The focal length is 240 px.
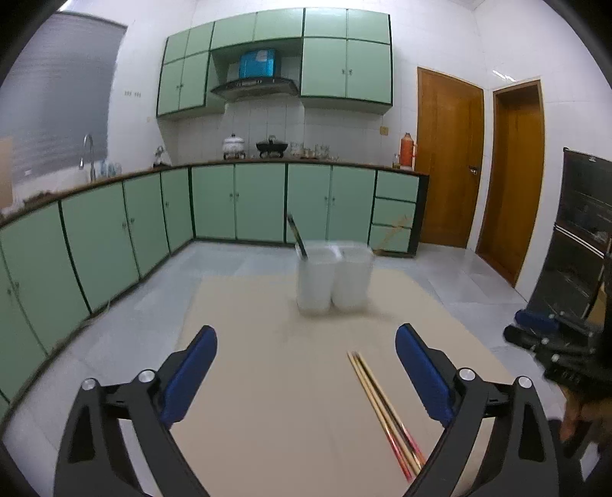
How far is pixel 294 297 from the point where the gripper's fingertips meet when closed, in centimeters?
39.0

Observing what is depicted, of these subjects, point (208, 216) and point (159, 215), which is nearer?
point (159, 215)

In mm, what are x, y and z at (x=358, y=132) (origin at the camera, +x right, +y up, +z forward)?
(534, 1307, 2105)

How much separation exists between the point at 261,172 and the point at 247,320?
1.697m

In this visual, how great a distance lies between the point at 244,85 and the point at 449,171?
2268 mm

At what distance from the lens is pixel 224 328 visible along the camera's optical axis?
0.406 meters

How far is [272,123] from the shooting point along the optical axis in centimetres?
215.6

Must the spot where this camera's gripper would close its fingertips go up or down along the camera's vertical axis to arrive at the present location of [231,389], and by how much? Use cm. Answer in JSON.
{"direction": "down", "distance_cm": 15.0}

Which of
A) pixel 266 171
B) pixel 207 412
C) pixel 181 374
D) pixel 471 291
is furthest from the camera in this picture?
pixel 266 171

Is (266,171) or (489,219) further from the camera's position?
(489,219)

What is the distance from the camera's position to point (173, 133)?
7.104 ft

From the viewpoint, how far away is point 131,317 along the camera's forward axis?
3.537 ft

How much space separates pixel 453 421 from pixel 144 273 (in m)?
1.862

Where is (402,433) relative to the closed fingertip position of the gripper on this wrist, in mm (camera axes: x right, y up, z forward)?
(126, -193, 96)

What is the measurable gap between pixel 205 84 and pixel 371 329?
8.064ft

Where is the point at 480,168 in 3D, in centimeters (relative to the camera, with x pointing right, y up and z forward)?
(202.4, 107.1, 201.2)

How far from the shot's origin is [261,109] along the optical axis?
209.8 cm

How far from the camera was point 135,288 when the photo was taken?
1.351 metres

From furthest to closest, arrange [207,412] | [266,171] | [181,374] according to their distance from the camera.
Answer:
[266,171] → [207,412] → [181,374]

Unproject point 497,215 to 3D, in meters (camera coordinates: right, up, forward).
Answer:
(2.241, 0.525, 2.038)

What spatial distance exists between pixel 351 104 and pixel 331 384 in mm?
2210

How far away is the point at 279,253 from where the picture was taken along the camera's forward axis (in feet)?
6.629

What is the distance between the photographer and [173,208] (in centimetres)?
176.5

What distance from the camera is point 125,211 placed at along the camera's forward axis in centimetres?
118.3

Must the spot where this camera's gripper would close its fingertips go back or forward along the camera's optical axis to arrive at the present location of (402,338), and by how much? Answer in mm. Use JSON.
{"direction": "back", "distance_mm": 29}

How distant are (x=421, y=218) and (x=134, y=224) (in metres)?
2.282

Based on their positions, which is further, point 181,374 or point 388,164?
point 388,164
